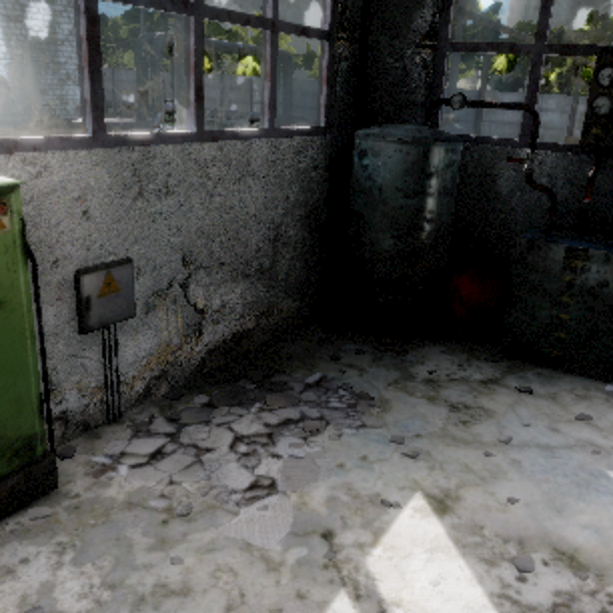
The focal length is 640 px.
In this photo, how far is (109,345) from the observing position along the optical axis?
240 inches

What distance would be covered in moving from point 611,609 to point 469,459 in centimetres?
191

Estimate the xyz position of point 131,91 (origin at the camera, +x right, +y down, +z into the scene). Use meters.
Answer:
(-14.66, -18.05, 54.93)

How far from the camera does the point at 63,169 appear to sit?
5.31m

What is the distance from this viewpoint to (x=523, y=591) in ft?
14.3

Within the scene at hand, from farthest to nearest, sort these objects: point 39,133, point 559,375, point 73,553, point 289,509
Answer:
point 39,133 → point 559,375 → point 289,509 → point 73,553

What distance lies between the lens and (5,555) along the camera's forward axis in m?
4.52

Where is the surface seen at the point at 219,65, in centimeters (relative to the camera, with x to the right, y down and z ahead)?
(-711, -1985, 5370)

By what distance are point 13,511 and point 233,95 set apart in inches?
1899

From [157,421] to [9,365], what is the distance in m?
1.95

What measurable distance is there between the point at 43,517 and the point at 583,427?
17.3ft

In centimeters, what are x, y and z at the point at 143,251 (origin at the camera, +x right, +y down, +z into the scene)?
(-157, -53, 628)

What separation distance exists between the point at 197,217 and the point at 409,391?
3.06 m

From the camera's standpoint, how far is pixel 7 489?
485 cm

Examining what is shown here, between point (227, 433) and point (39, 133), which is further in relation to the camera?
point (39, 133)

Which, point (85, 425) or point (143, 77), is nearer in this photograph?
point (85, 425)

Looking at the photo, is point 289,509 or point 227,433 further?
point 227,433

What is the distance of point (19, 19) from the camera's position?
98.0ft

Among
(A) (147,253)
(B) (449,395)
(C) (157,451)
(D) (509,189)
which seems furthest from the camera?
(D) (509,189)

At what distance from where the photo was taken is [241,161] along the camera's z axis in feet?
24.0

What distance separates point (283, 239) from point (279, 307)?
0.93 m

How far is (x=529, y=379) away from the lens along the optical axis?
25.5ft

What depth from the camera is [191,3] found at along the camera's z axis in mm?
6210
